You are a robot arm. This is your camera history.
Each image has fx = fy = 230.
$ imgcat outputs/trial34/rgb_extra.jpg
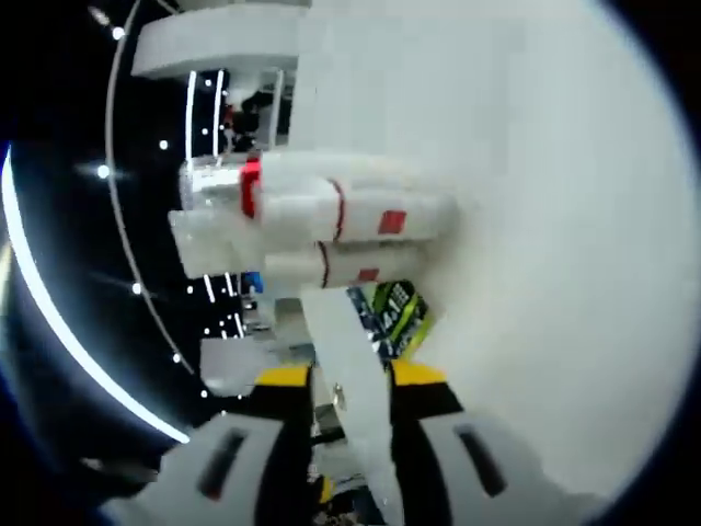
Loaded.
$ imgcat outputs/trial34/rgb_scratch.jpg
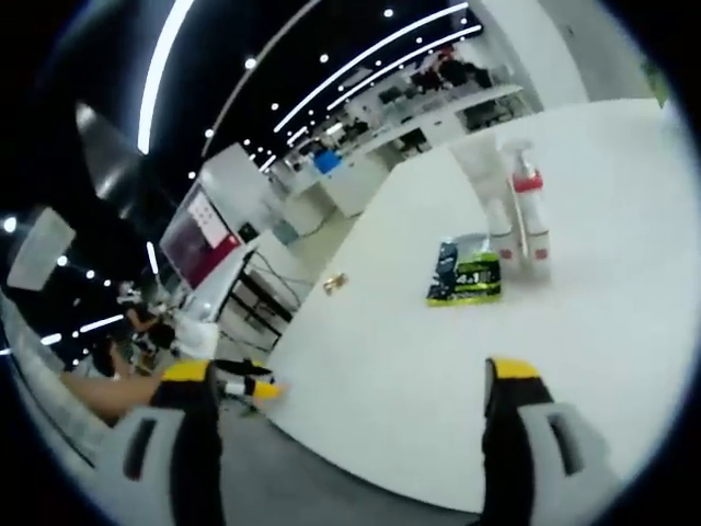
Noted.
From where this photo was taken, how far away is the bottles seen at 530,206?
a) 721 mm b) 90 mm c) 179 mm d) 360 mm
c
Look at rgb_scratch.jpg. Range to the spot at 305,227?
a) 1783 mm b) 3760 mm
b
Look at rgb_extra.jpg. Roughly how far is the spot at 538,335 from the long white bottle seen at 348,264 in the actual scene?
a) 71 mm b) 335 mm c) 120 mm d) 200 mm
c
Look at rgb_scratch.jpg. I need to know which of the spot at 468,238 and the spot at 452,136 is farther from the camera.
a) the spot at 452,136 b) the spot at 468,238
a
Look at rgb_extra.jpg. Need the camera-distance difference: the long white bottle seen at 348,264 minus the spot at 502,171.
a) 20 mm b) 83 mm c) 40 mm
c
